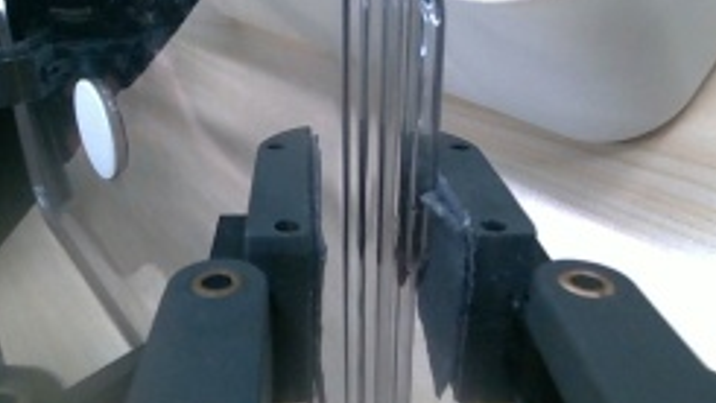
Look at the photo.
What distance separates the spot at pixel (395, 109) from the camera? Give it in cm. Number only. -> 8.5
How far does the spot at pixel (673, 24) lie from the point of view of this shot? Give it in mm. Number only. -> 160
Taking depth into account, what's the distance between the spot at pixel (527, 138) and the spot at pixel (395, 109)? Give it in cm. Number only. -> 13.7
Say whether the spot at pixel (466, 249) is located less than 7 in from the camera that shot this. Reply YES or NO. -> YES
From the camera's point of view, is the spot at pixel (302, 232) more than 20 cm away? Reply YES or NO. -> NO
